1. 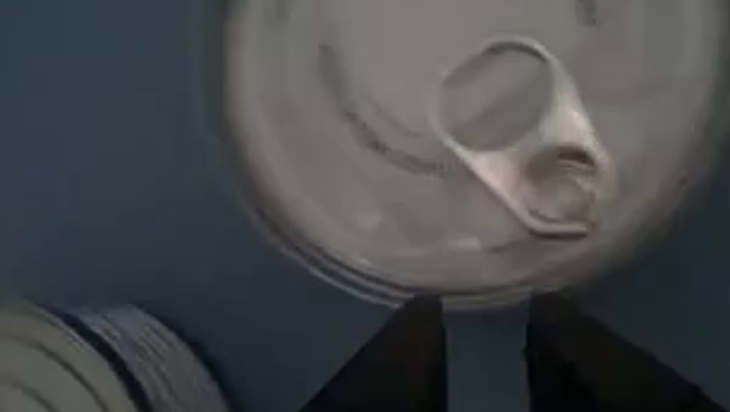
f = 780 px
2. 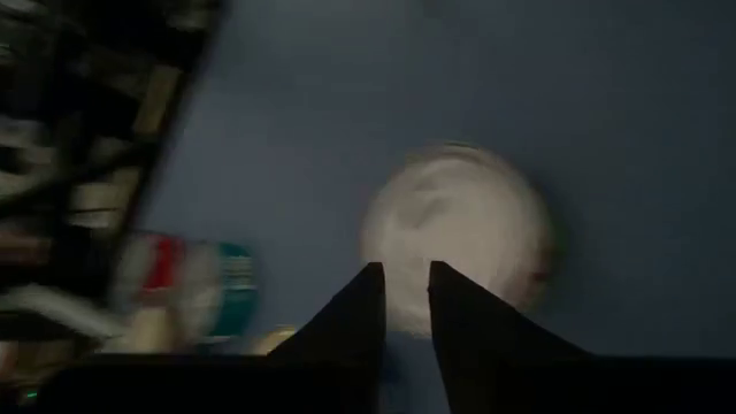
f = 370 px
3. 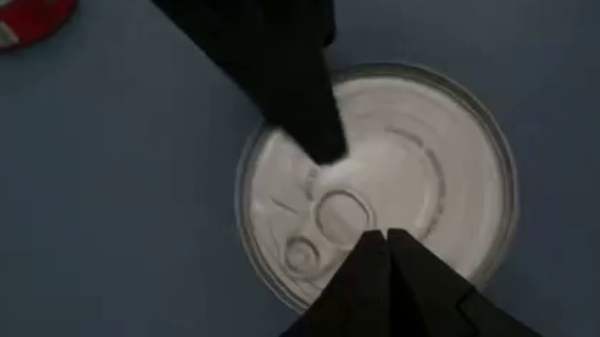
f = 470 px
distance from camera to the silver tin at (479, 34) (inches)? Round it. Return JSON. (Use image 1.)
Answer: {"result_in": 4}
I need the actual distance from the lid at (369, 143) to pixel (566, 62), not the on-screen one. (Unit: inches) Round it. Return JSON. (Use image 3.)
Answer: {"result_in": 7}
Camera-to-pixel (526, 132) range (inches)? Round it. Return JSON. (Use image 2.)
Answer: {"result_in": 7}
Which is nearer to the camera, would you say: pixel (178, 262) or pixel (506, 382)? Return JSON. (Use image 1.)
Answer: {"result": "pixel (506, 382)"}
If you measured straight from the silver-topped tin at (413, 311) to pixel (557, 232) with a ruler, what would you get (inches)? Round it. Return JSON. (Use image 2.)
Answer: {"result_in": 3}
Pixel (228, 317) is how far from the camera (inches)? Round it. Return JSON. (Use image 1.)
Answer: {"result_in": 6}
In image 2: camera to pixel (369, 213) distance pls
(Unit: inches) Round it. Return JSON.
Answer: {"result_in": 10}
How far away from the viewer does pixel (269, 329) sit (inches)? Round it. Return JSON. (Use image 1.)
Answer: {"result_in": 6}
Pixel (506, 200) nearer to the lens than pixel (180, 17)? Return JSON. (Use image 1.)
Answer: {"result": true}
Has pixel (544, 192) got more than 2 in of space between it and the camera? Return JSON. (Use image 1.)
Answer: {"result": true}
